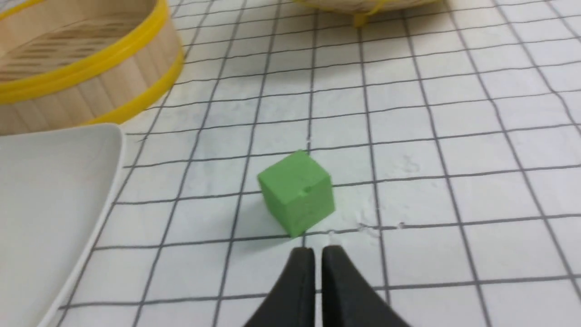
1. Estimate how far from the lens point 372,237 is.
256 millimetres
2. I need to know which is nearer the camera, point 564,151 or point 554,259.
point 554,259
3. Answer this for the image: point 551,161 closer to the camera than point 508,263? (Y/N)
N
